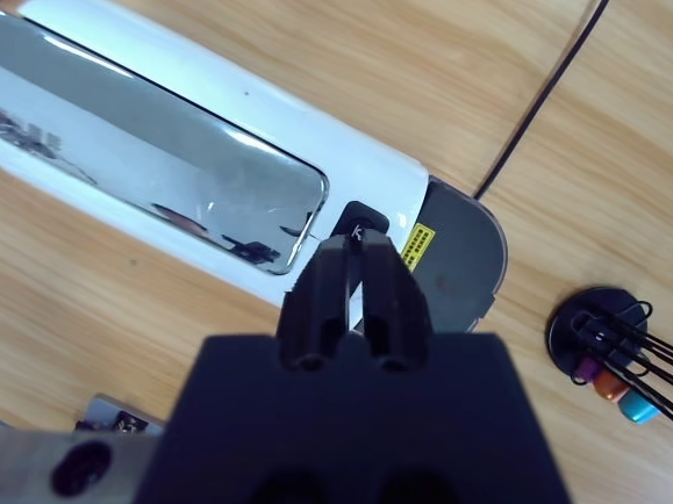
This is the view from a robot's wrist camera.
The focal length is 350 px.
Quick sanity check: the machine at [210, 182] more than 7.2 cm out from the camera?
Yes.

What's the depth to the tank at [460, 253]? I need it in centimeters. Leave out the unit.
19.6

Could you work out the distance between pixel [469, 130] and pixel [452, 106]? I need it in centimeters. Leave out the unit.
2.9

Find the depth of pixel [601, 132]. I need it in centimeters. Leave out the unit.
33.1

